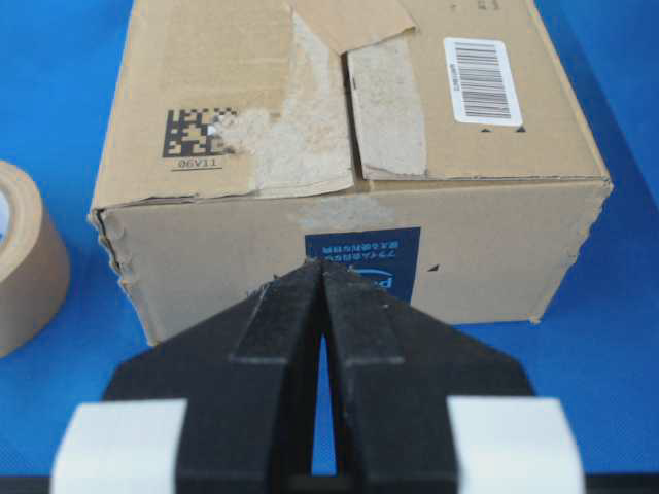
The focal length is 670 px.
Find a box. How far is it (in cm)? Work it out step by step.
Position in the image: (445, 174)
Edges: (100, 171), (605, 171)
Apparent size = 605 - 100 = 505 px
Real size ~ 20.3 cm
Depth = focal length * real size / apparent size = 670 * 20.3 / 505 = 26.9 cm
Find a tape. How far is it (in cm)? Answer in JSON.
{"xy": [35, 268], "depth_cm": 31.8}
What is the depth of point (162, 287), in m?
0.296
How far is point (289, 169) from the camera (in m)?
0.266
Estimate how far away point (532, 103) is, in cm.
29.4
